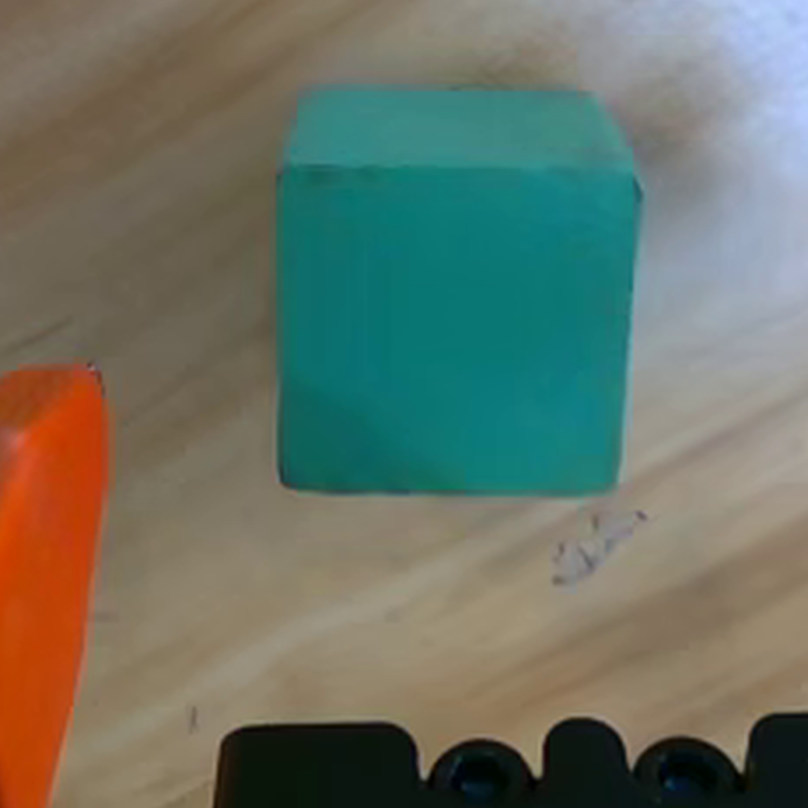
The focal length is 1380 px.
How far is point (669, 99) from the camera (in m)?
0.187
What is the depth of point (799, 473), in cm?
20.8
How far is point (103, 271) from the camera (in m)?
0.196
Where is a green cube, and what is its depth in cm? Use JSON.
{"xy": [452, 292], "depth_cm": 15.4}
